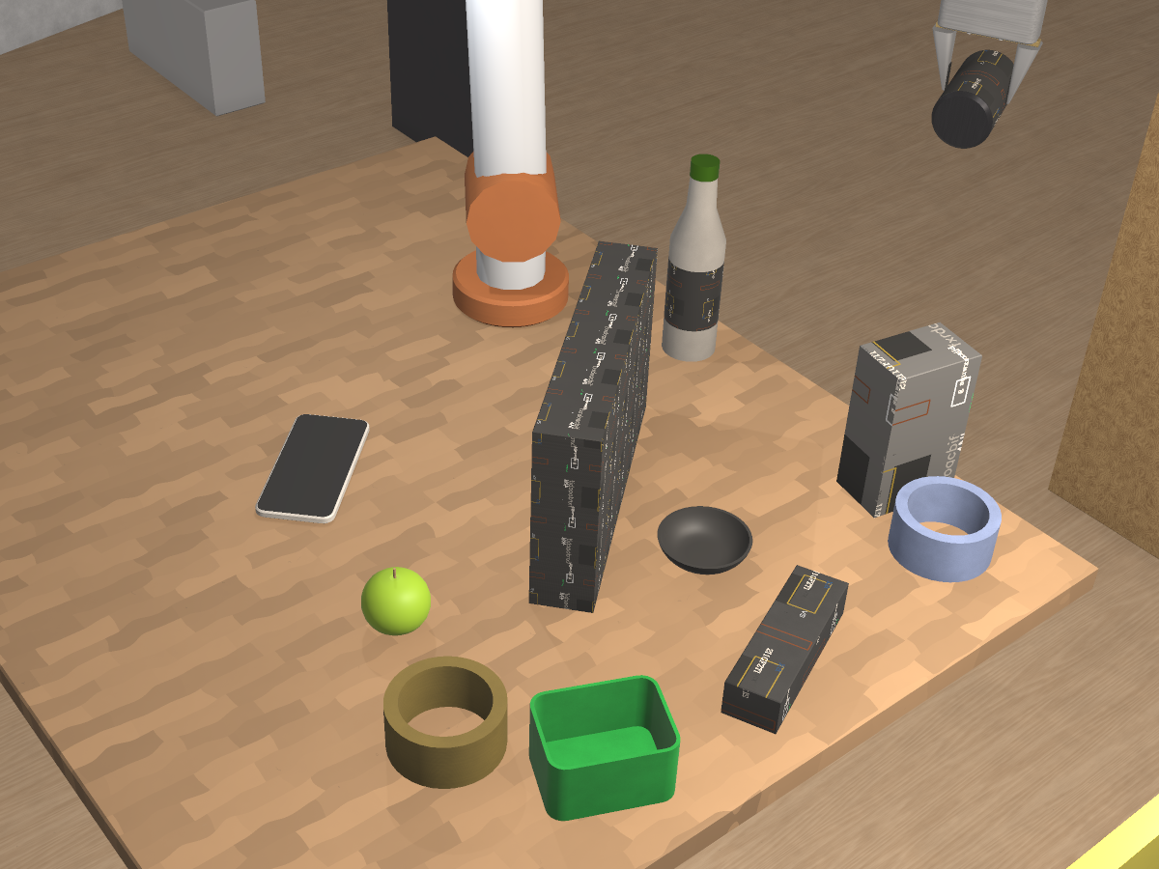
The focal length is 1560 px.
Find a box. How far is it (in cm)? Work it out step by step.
Pixel: (906, 413)
Opposite edges: (893, 511), (925, 326)
Size in the image = √((925 - 893)² + (511 - 326)²) = 188 px
Real size ≈ 18.3 cm
Depth = focal length · real size / size in the image = 1560 · 18.3 / 188 = 151.9 cm
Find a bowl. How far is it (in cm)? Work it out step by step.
Pixel: (704, 540)
Opposite edges: (658, 540), (751, 540)
Size in the image = 751 - 658 = 93 px
Real size ≈ 8.8 cm
Depth = focal length · real size / size in the image = 1560 · 8.8 / 93 = 147.6 cm
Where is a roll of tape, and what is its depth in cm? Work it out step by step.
Pixel: (439, 691)
Opposite edges: (445, 657), (445, 788)
Size in the image = 788 - 657 = 131 px
Real size ≈ 10.8 cm
Depth = focal length · real size / size in the image = 1560 · 10.8 / 131 = 128.6 cm
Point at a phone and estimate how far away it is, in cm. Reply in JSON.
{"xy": [313, 469], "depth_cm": 153.5}
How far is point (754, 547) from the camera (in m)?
1.477
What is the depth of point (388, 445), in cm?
158.4
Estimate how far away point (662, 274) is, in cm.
342.0
